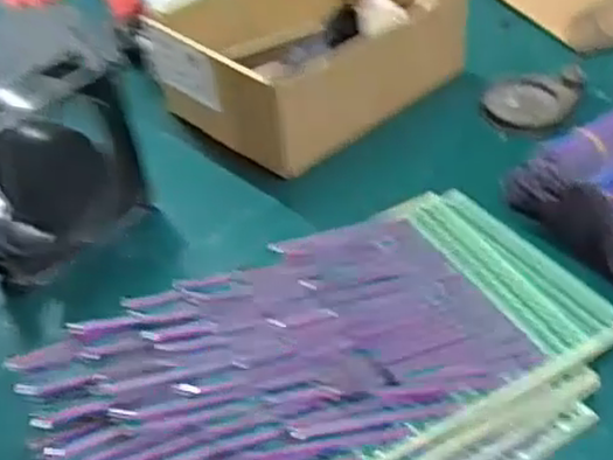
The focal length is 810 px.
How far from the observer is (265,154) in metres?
0.641

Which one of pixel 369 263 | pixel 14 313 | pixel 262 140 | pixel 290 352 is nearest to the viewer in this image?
pixel 290 352

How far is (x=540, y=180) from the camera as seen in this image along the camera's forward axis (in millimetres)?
544

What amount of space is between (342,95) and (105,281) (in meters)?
0.220

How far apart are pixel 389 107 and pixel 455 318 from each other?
0.228 meters

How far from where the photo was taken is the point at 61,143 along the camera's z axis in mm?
569

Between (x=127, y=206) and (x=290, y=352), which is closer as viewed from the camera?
(x=290, y=352)

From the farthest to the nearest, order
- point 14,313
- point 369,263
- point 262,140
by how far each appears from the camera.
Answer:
point 262,140 → point 14,313 → point 369,263

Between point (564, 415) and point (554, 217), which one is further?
point (554, 217)

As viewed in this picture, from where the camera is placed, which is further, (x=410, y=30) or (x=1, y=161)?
(x=410, y=30)

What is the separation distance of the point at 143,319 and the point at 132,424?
69 millimetres

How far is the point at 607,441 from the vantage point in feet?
1.473

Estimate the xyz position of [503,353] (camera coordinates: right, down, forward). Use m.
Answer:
(0.114, 0.071, 0.456)

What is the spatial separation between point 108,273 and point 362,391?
0.243 meters

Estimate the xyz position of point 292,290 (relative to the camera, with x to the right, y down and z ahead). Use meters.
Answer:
(-0.008, 0.036, 0.482)

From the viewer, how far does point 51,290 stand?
1.891ft

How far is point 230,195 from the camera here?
2.082ft

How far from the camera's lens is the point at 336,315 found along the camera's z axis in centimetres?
47.0

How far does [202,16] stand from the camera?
69.5 centimetres

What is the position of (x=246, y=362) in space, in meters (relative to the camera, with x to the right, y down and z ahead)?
(-0.032, 0.071, 0.438)

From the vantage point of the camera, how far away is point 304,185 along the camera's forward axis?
0.652 m

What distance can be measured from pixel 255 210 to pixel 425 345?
0.715 feet

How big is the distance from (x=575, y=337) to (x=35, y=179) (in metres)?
0.362
